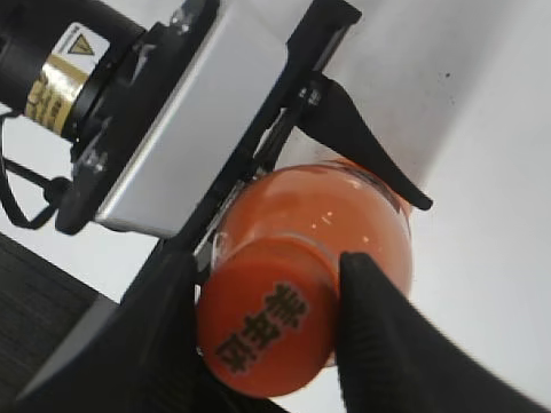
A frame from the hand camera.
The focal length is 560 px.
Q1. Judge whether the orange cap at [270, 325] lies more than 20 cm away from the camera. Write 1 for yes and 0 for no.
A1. 0

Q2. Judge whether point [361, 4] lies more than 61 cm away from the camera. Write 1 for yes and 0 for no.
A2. 0

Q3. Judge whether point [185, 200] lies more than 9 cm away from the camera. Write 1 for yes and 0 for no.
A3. 1

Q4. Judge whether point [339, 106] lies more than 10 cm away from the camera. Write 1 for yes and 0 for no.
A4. 1

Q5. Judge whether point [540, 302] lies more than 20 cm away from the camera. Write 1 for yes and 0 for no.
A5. 1

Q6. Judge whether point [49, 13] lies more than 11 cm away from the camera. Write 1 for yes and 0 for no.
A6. 1

